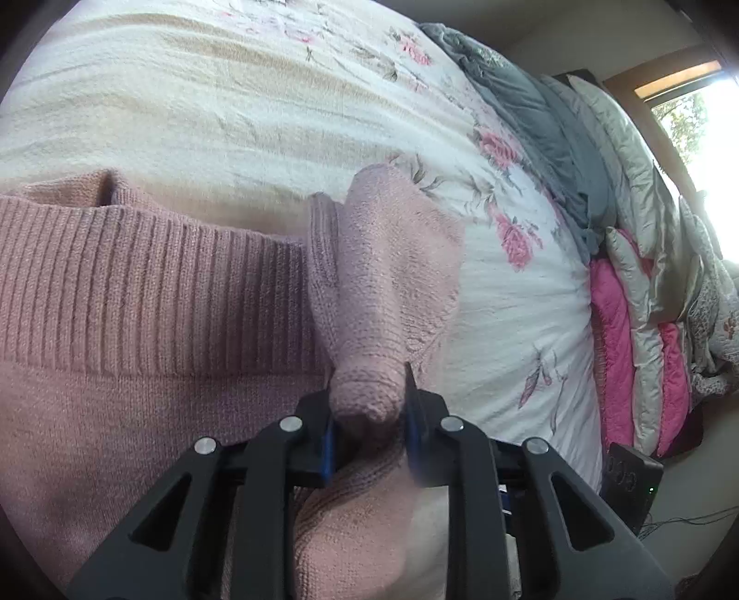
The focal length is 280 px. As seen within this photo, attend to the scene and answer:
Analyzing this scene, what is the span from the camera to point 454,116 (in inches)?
14.81

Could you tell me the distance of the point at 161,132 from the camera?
0.393 ft

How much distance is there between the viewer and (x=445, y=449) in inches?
2.77

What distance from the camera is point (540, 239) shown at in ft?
1.23

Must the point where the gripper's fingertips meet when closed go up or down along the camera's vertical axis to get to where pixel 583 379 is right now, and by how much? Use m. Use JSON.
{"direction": "down", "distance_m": 0.130}

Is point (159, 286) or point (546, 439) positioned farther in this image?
point (546, 439)

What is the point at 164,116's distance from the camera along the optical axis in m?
0.12

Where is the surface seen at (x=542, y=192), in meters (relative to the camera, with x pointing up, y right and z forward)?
(0.233, 0.359, 0.486)

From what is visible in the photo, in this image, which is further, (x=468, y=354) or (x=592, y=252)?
(x=592, y=252)

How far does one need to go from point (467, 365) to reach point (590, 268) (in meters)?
0.58

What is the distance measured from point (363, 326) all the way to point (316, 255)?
4.8 centimetres

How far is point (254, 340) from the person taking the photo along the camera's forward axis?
0.413 ft

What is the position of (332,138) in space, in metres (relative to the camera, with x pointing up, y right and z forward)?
(0.139, -0.033, 0.211)

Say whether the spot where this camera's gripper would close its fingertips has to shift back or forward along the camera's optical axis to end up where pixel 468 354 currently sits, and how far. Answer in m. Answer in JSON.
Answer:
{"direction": "forward", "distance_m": 0.113}

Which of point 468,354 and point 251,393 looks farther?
point 468,354

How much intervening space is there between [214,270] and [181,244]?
0.067ft

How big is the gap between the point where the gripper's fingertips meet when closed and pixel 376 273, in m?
0.05

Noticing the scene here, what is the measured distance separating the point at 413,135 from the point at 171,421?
0.33 meters

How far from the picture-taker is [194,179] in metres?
0.14

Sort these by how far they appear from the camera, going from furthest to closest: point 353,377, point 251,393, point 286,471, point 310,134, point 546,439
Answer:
point 546,439
point 310,134
point 251,393
point 353,377
point 286,471

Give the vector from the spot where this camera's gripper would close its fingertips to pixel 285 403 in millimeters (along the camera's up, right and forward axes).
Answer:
(-15, -43, 1)

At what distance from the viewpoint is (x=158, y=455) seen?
0.273 feet

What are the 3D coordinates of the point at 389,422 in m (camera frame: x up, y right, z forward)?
(-0.040, 0.006, 0.088)

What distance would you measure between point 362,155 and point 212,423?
9.00 inches

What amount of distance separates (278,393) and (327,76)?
0.956 feet

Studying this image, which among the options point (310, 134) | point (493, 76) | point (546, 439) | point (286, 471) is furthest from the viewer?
point (493, 76)

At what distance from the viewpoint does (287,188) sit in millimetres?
177
